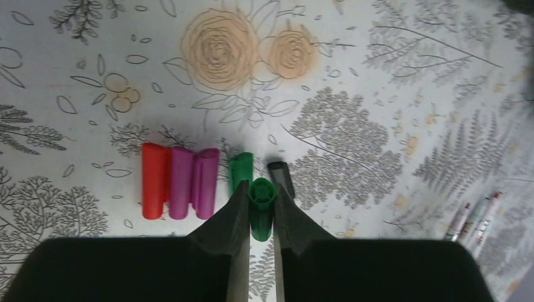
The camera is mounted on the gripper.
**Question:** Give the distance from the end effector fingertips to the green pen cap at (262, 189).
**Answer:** Approximately 1.1 inches.

